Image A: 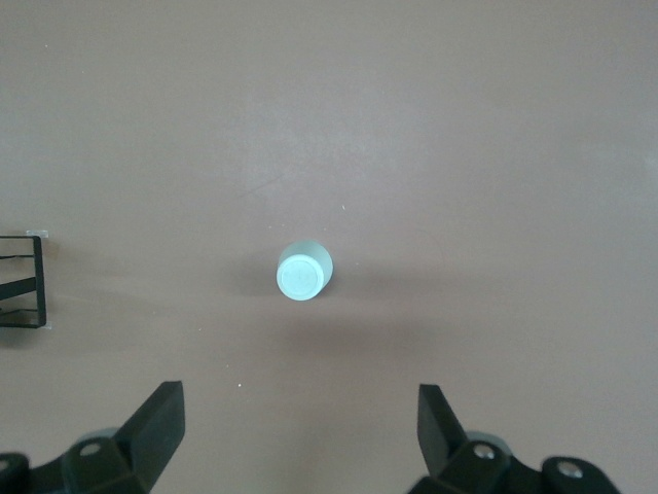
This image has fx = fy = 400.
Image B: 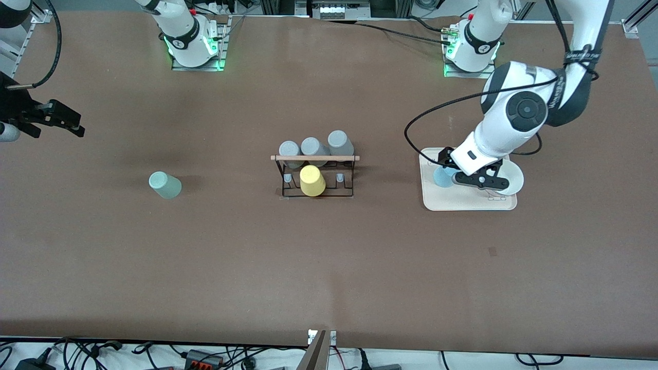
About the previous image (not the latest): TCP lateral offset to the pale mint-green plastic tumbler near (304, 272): left: 0.019 meters
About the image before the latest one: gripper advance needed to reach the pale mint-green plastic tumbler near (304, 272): 0.316 meters
